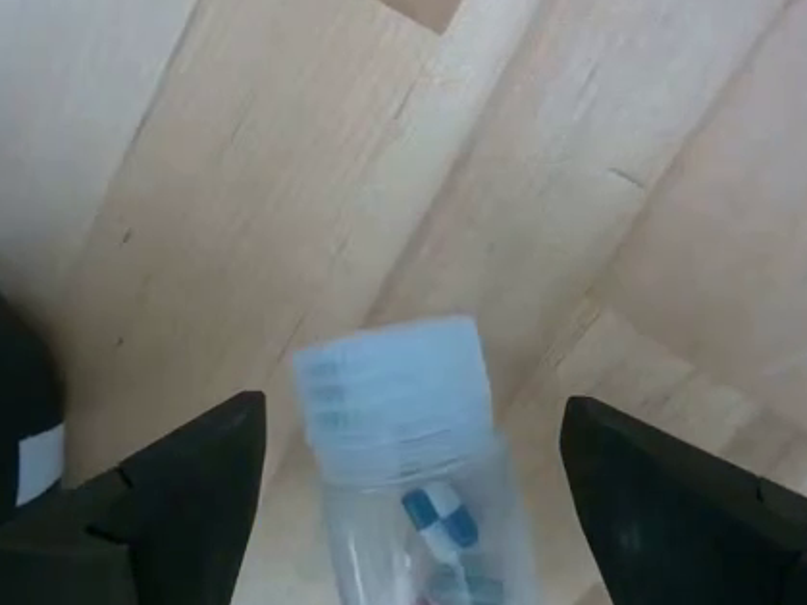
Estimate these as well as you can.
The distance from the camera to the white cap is 4 inches.
